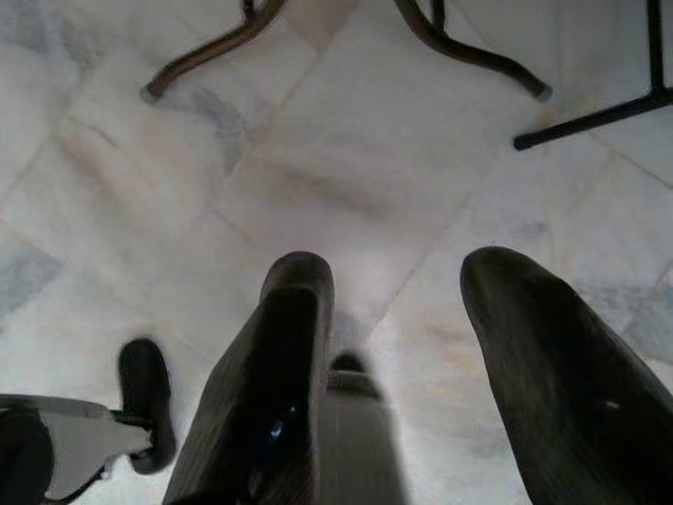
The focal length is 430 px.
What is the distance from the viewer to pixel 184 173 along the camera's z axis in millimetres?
675

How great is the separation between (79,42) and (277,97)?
33.9cm

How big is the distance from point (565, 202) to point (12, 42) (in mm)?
930

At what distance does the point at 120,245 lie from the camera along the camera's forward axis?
667 millimetres

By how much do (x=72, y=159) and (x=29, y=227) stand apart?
126 millimetres

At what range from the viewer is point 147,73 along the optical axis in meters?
0.686

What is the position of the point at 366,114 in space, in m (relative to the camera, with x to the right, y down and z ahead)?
(0.045, -0.214, 0.680)

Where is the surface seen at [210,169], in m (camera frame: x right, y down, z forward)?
(-0.202, -0.125, 0.675)

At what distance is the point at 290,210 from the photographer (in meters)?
0.671

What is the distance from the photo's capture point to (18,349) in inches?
25.82

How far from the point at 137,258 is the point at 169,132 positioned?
207 millimetres

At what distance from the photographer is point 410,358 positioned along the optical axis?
653mm

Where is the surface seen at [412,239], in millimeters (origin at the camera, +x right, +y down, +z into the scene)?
(117, -14, 667)

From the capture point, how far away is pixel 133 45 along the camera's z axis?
689mm

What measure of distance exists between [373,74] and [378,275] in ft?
1.057

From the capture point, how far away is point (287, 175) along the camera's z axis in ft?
2.213

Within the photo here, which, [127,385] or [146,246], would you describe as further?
[146,246]

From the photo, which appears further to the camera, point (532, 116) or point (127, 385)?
point (532, 116)

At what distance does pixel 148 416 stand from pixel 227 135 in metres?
0.431

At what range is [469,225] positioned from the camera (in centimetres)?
67.0
